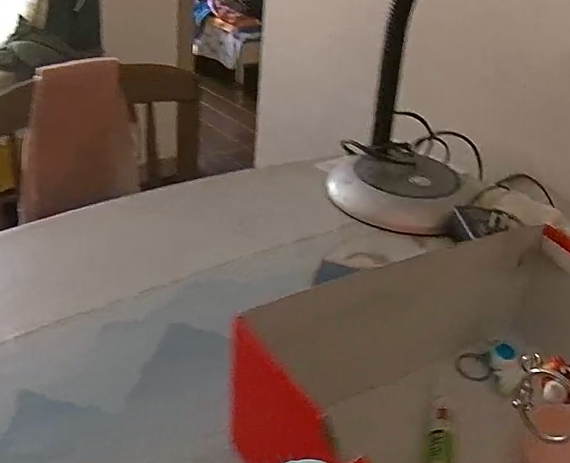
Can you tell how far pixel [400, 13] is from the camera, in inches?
The depth is 24.4 in.
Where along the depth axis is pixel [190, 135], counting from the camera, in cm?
About 113.7 cm from the camera.
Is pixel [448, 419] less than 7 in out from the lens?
nope
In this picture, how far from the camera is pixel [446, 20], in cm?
The camera is 83.3 cm from pixel [446, 20].
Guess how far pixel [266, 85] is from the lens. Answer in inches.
Roughly 49.1 in.
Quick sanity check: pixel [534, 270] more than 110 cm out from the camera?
nope
